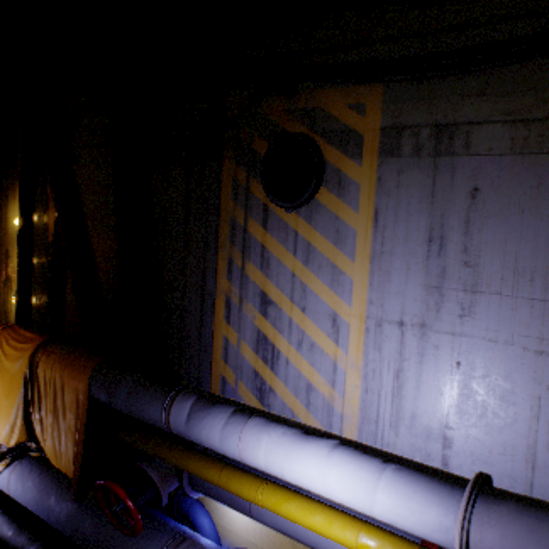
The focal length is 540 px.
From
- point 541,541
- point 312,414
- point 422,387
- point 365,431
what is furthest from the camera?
point 312,414

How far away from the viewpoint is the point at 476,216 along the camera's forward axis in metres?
4.74

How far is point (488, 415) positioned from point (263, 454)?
1995 millimetres

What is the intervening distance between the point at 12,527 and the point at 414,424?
5042 mm

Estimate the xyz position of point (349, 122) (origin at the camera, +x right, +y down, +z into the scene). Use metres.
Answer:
(0.77, -1.55, 5.47)

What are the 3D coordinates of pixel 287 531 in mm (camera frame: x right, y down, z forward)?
(127, 2450, 5249)

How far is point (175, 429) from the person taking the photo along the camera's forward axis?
547 centimetres

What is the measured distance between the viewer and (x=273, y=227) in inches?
241

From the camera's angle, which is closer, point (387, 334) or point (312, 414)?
point (387, 334)

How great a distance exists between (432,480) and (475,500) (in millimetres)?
327

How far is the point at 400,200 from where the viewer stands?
17.0 ft

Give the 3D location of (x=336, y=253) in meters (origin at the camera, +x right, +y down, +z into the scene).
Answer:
(0.65, -0.23, 5.63)

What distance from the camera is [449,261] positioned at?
4906 mm

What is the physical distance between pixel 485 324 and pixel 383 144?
194 cm

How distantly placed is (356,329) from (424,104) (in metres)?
2.27

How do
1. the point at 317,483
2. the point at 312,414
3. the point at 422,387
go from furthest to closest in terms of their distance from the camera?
the point at 312,414
the point at 422,387
the point at 317,483

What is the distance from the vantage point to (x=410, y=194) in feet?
16.8

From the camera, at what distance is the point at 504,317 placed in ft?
15.2

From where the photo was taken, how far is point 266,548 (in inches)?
251

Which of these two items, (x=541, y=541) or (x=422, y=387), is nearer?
(x=541, y=541)

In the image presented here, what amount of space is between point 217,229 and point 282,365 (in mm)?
1833

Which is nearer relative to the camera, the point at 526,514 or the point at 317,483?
the point at 526,514

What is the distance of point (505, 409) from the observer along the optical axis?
4668mm
